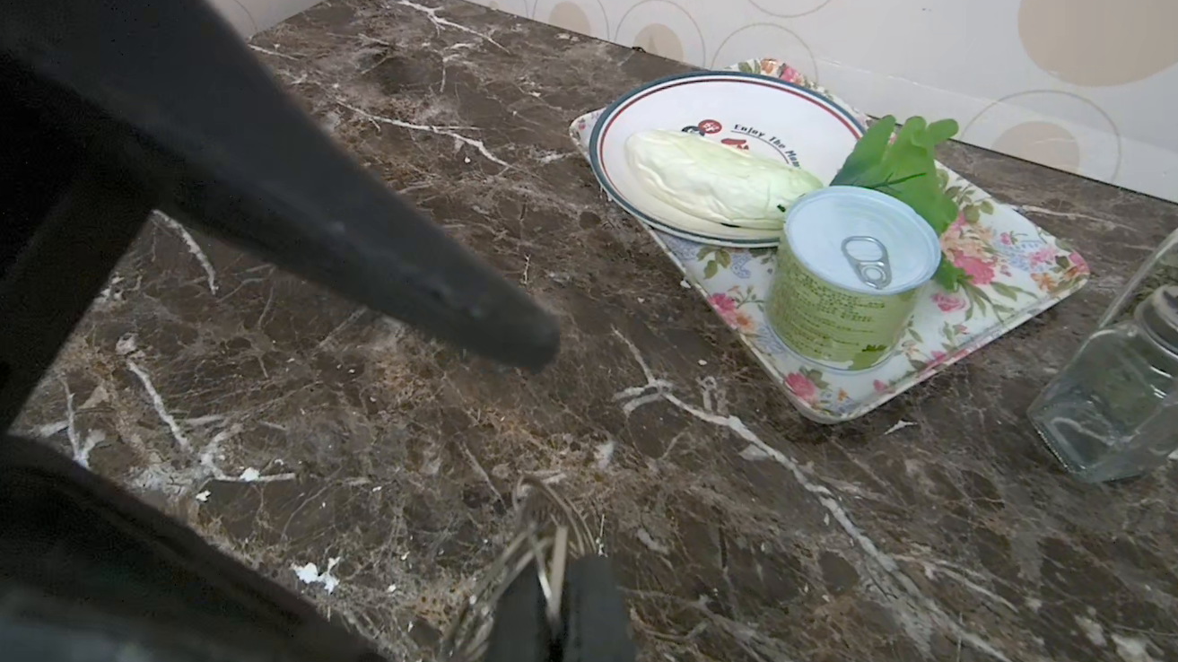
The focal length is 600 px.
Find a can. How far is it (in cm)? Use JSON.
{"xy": [856, 253], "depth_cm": 30.6}
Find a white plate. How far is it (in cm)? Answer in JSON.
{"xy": [766, 115], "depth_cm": 47.8}
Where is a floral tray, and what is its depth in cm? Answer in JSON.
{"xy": [1023, 268], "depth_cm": 37.2}
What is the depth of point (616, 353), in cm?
35.0
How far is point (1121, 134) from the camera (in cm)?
44.0
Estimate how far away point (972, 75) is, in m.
0.477
